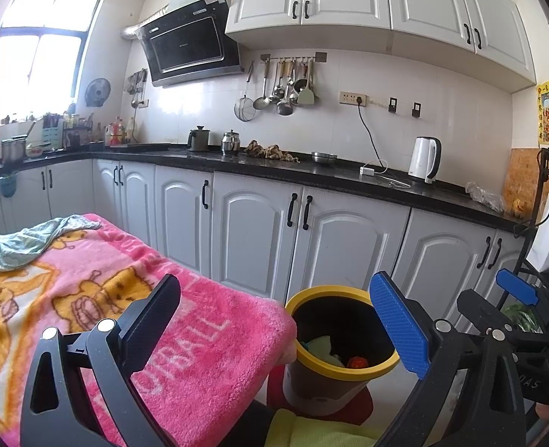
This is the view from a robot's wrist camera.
In the comparison between the spot at (283, 16) and the spot at (287, 113), the closer to the camera is the spot at (283, 16).
The depth at the pink blanket near (182, 325) is 32 centimetres.
In terms of distance to the camera, between the spot at (114, 194) and the spot at (181, 198) the larger belongs to the spot at (114, 194).
The distance from the camera to the spot at (229, 372) is 25 centimetres.
The spot at (254, 252) lies at roughly 99 centimetres from the camera.
The camera's distance to the spot at (354, 80) comes out to 112 centimetres.
